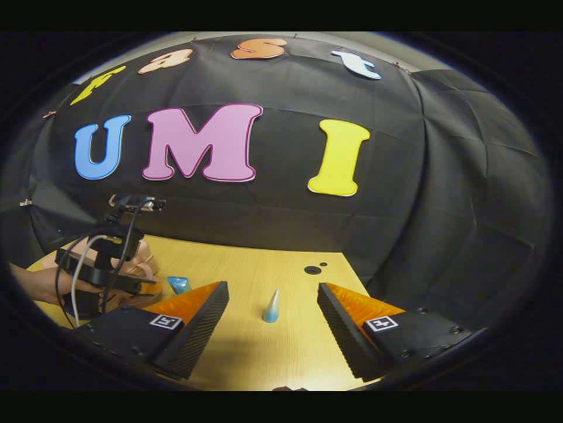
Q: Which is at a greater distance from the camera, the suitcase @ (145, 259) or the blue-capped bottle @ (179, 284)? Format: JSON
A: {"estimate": "suitcase"}
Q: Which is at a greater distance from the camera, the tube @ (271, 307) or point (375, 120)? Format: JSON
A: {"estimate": "point (375, 120)"}
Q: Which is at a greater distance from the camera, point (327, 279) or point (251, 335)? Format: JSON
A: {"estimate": "point (327, 279)"}
